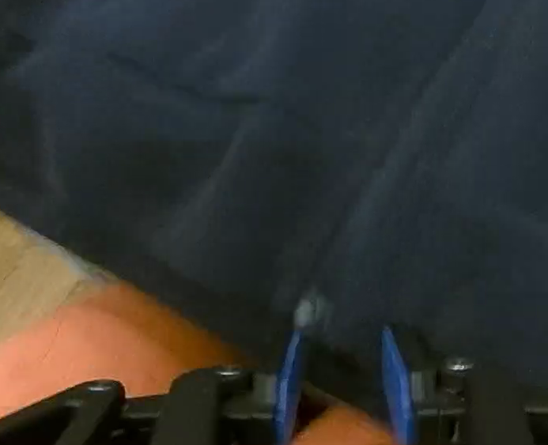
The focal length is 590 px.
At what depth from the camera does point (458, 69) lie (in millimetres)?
191

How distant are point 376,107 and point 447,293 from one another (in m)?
0.067

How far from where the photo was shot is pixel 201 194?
0.647ft

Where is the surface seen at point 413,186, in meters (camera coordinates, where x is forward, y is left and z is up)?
(0.177, -0.043, 0.011)

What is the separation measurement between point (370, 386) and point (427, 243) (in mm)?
46

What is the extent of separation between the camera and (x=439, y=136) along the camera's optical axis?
7.17 inches

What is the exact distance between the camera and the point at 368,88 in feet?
0.634

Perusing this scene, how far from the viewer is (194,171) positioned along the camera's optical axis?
0.657 feet

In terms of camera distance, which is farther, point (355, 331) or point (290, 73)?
point (290, 73)

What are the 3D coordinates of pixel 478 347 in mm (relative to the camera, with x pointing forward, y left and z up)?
(158, -58, -36)

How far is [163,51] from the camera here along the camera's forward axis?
0.720 feet

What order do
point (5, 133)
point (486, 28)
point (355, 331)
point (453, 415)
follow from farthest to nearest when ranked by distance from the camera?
1. point (5, 133)
2. point (486, 28)
3. point (355, 331)
4. point (453, 415)

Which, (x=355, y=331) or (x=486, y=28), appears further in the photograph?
(x=486, y=28)

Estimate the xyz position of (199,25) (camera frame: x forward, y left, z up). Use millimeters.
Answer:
(222, 31, 77)

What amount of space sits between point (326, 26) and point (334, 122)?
4.1 cm

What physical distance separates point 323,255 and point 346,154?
34 millimetres

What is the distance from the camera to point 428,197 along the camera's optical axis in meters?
0.175

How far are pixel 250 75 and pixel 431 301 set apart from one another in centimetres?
10.1

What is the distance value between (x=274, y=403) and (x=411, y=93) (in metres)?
0.130

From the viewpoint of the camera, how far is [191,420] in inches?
3.15

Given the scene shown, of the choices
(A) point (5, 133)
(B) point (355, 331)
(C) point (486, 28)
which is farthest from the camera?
(A) point (5, 133)

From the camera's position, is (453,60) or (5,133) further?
(5,133)

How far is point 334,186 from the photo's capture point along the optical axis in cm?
18.4
